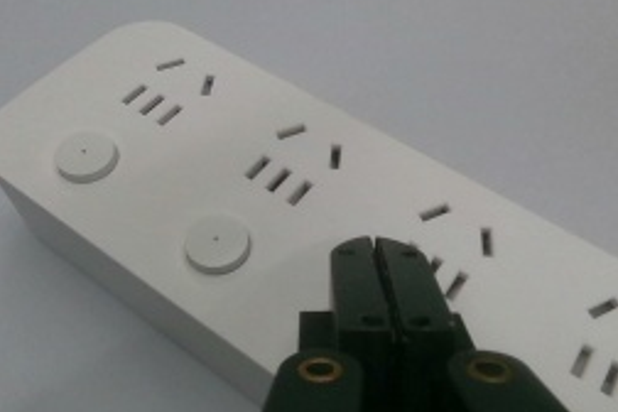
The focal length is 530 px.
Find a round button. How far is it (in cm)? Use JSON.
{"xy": [87, 153], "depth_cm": 12.9}
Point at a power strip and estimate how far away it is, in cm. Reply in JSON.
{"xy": [182, 172], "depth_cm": 12.9}
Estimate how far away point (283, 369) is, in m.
0.07
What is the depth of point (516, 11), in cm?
21.4
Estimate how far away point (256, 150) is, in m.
0.13
